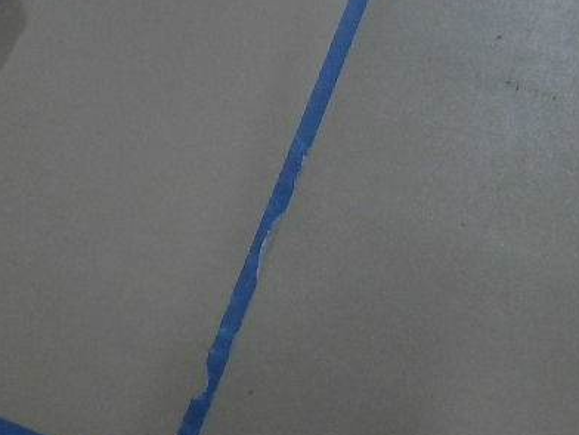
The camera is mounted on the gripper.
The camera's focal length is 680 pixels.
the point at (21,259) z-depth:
35.5 centimeters.
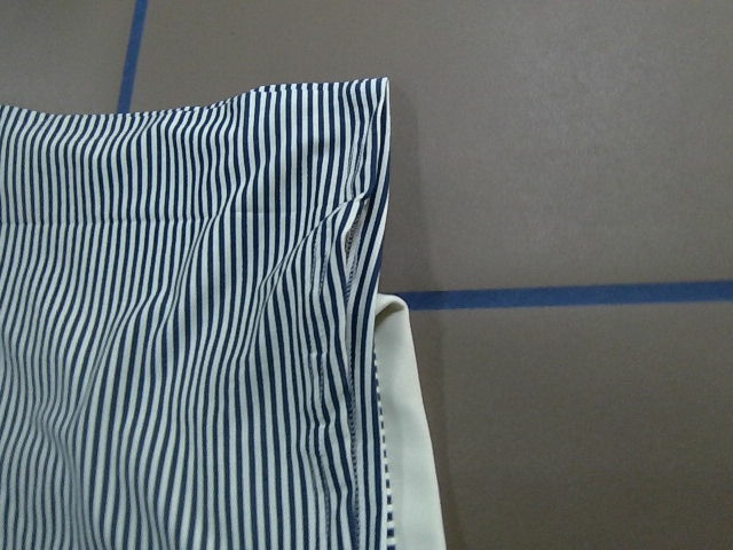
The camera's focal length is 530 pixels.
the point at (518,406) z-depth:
24.5 centimeters.
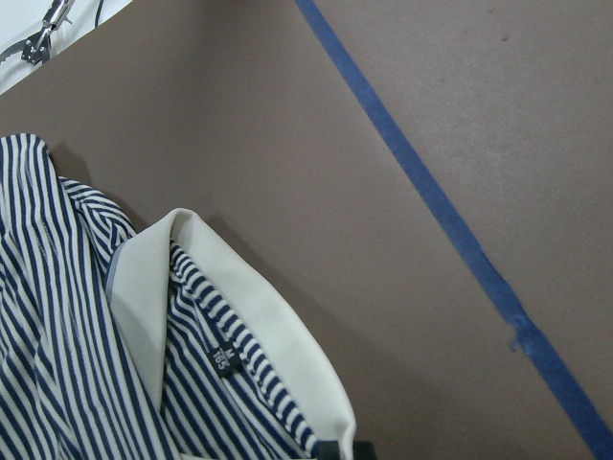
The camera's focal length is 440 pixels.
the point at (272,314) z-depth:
19.7 centimeters.
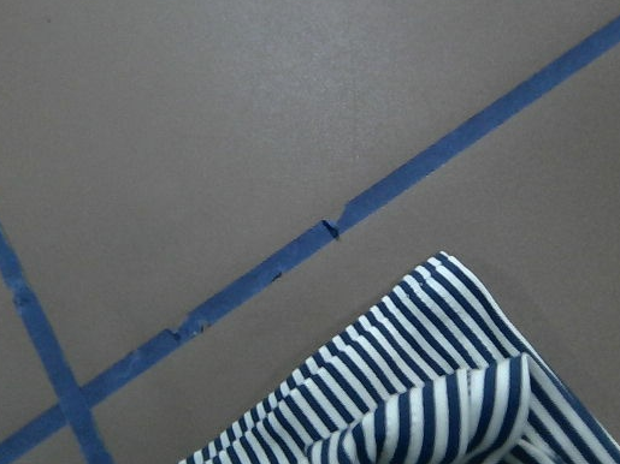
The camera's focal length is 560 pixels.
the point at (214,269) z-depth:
23.6 centimeters.
